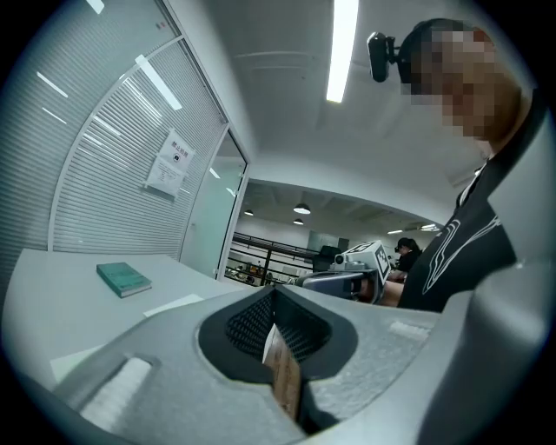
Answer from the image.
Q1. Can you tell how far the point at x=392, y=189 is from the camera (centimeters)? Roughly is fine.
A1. 208

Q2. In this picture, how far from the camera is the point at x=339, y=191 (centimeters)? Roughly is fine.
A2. 220

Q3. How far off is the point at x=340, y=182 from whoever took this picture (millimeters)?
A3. 2231

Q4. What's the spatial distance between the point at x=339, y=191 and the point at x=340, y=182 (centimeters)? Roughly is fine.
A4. 18

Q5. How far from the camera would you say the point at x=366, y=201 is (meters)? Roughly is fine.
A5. 2.13

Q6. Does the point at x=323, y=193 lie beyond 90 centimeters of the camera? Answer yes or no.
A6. yes

